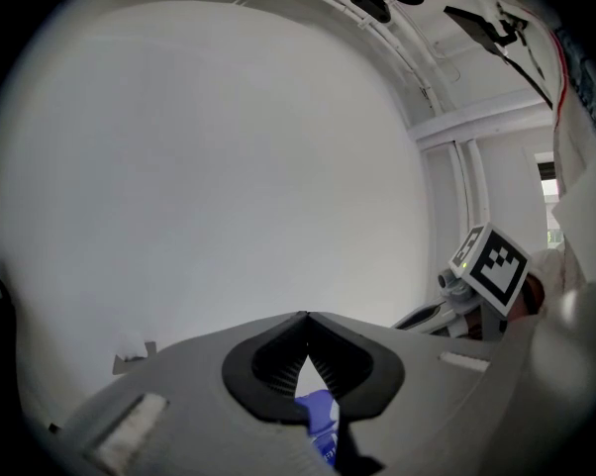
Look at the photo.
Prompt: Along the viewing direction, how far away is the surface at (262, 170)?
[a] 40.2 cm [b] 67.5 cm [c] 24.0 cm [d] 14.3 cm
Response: a

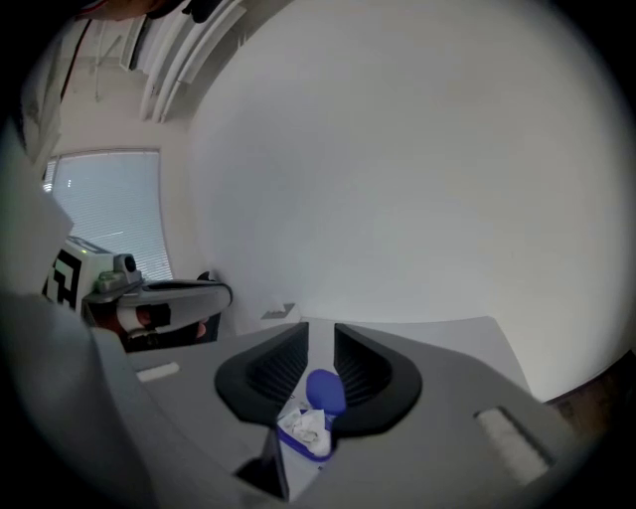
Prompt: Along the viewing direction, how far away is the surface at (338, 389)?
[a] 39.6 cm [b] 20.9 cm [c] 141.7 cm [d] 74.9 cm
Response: b

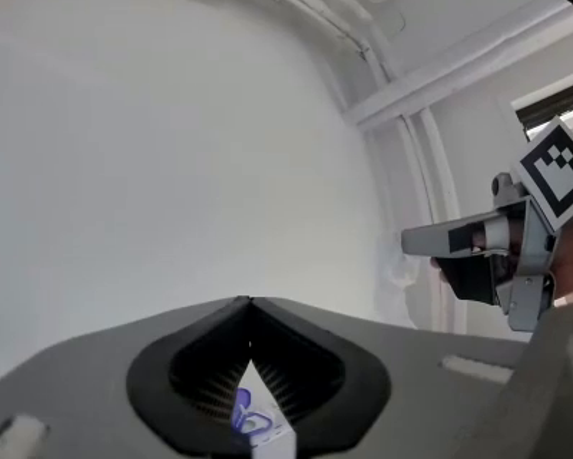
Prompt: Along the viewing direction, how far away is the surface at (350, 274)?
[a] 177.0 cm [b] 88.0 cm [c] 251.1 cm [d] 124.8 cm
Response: d

